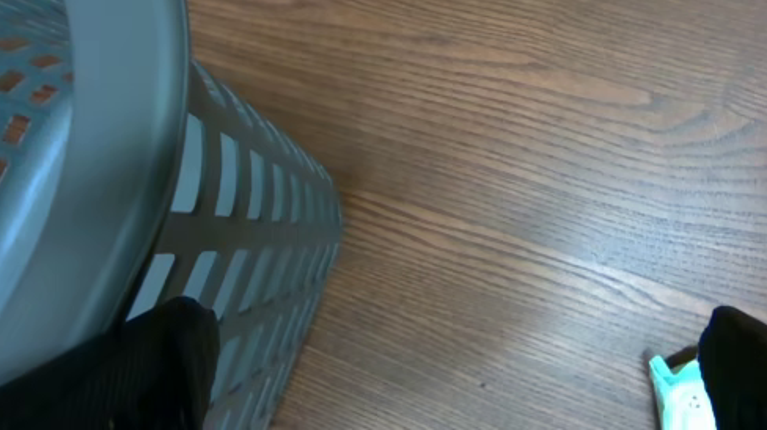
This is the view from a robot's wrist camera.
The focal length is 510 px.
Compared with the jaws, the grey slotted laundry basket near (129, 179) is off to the left.
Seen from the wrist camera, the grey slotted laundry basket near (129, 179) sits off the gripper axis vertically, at 3 cm up.
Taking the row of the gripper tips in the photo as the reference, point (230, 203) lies above it.
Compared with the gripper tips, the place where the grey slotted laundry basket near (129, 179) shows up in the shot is higher.
